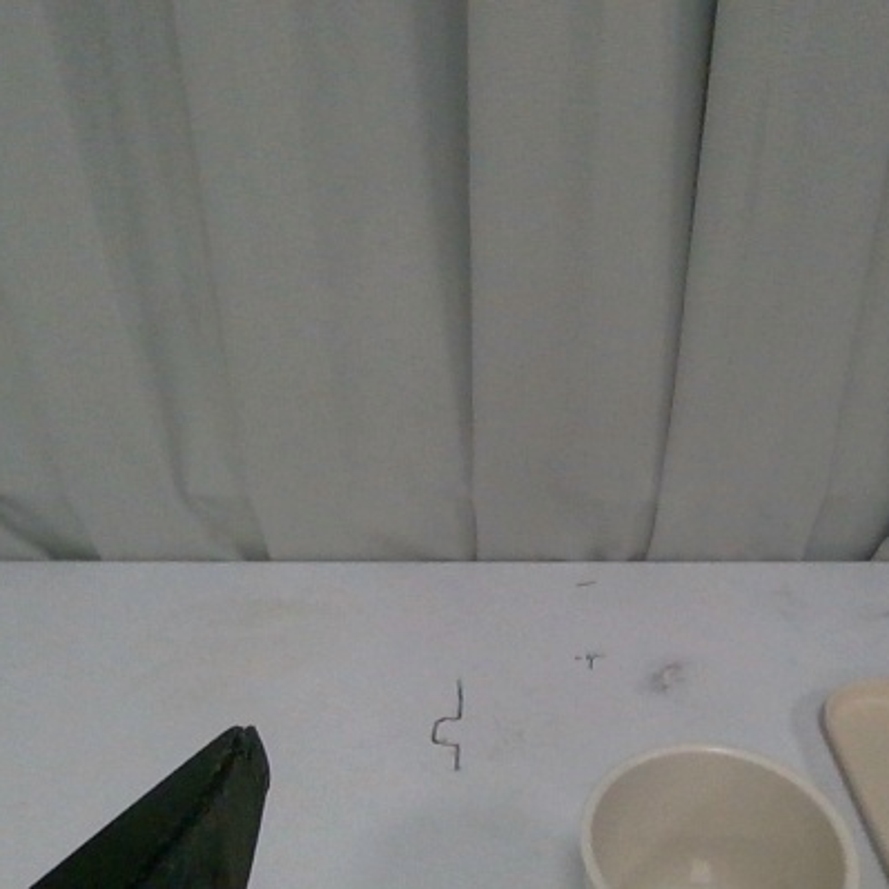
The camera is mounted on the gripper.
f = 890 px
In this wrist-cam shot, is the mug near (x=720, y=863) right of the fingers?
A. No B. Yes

B.

